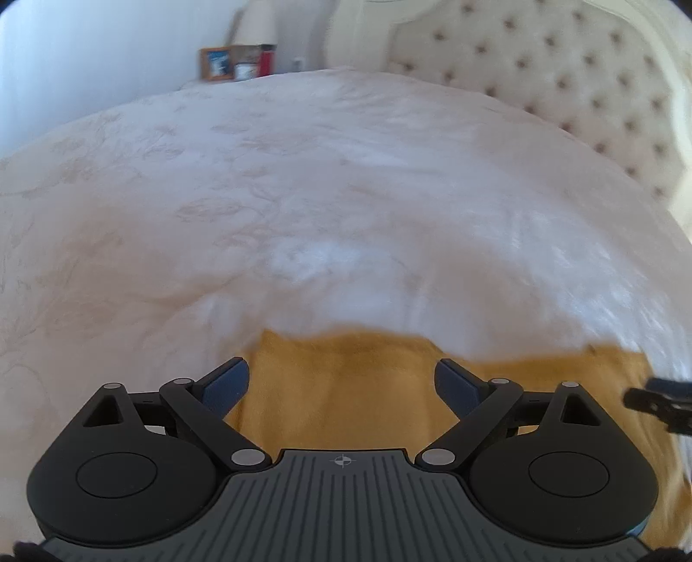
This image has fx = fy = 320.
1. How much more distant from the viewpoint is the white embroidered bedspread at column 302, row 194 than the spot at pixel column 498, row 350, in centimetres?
10 centimeters
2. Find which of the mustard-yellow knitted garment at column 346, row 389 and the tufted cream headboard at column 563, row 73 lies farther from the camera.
the tufted cream headboard
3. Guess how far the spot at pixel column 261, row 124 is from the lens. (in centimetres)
48 centimeters
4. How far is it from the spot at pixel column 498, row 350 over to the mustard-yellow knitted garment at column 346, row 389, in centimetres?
13 centimeters
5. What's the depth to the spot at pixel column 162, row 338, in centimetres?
18 centimeters
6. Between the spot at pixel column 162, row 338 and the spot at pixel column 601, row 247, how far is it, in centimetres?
67 centimeters
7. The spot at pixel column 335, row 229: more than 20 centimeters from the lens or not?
yes
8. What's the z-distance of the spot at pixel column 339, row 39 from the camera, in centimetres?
106 centimeters
